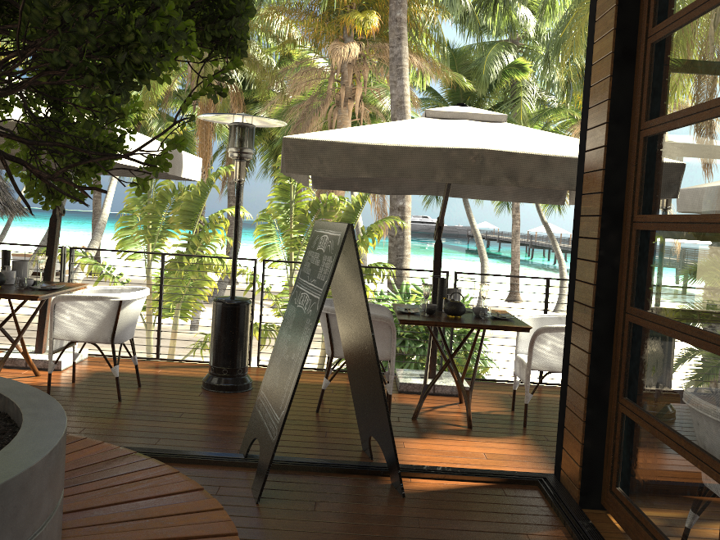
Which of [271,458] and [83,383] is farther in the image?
[83,383]

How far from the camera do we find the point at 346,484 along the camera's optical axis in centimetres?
391

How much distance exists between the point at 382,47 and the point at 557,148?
15411 millimetres

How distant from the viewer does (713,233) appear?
279 cm

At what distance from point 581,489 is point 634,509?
0.42m

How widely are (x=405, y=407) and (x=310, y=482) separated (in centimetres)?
178

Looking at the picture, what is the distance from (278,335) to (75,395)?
6.52 ft

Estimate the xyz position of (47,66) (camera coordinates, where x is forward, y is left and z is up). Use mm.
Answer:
(2332, 1010, 658)

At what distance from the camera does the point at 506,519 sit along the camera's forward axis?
358 centimetres

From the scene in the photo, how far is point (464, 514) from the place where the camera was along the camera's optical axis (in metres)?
3.62

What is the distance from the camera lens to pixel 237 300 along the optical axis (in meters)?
5.70

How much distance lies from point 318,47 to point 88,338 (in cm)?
1773

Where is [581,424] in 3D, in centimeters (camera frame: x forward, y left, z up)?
(377, -114, -79)

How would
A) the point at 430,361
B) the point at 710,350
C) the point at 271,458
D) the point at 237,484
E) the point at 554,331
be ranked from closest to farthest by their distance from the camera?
the point at 710,350, the point at 271,458, the point at 237,484, the point at 554,331, the point at 430,361

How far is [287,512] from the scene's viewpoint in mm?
3499

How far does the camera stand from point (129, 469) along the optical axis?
8.12 feet

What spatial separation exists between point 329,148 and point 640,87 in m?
1.73

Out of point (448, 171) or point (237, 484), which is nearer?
point (237, 484)

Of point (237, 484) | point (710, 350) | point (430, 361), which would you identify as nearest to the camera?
point (710, 350)

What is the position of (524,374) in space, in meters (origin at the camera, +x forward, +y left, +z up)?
(5.29, -1.19, -0.75)

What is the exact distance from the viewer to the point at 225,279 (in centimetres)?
2799

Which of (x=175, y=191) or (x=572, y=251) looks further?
(x=175, y=191)

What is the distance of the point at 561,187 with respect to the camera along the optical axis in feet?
14.0
